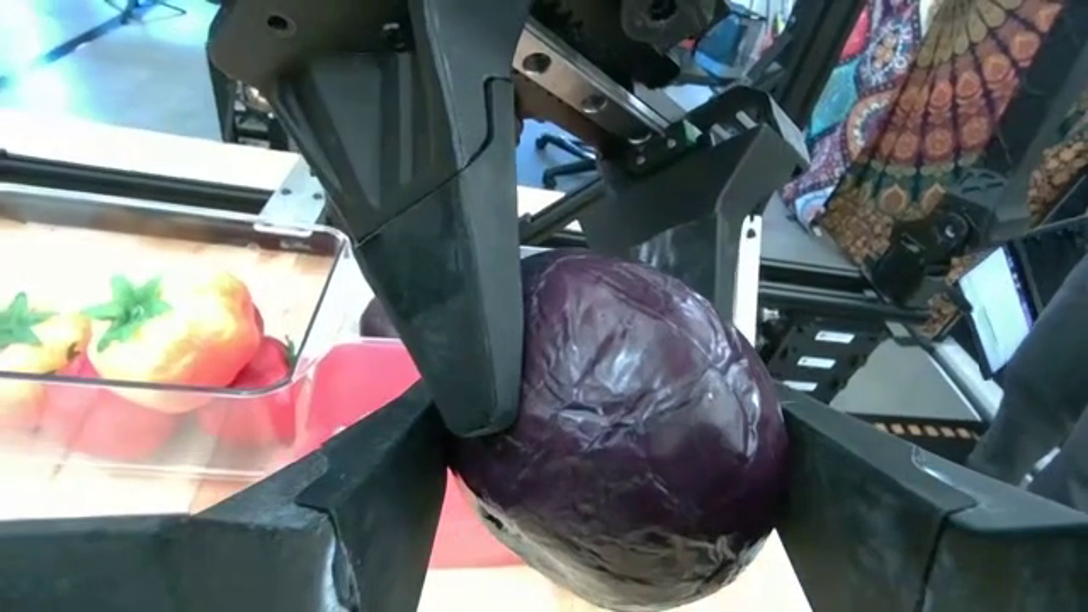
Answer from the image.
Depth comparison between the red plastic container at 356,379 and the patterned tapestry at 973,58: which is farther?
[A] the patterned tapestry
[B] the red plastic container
[A] the patterned tapestry
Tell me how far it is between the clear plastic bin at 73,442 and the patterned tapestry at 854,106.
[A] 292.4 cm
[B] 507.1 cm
[A] 292.4 cm
